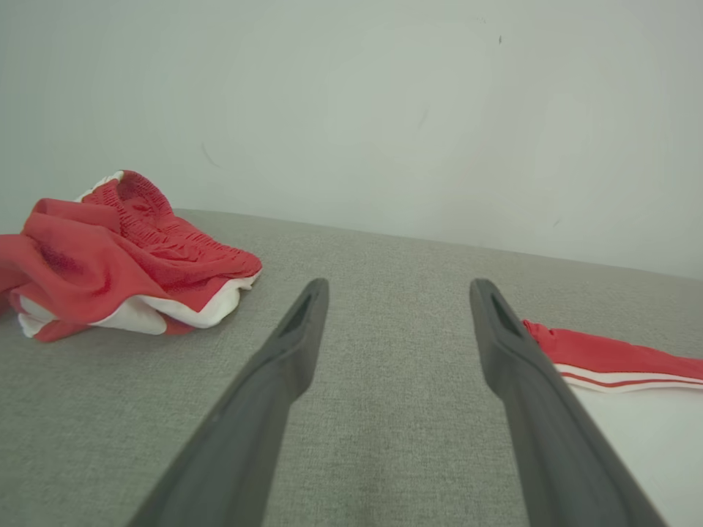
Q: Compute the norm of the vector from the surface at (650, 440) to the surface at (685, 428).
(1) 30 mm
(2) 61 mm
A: 1
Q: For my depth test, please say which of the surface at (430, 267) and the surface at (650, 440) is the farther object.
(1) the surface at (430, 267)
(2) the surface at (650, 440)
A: 1
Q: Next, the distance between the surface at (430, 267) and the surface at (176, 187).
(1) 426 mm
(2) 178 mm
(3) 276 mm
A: 1
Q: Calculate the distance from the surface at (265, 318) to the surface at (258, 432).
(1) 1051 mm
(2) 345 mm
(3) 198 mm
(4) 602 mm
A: 3
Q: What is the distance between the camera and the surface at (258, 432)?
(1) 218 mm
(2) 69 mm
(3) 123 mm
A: 2
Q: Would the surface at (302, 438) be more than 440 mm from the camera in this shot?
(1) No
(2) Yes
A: 1
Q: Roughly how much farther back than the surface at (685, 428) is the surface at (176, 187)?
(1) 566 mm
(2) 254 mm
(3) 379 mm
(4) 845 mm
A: 3
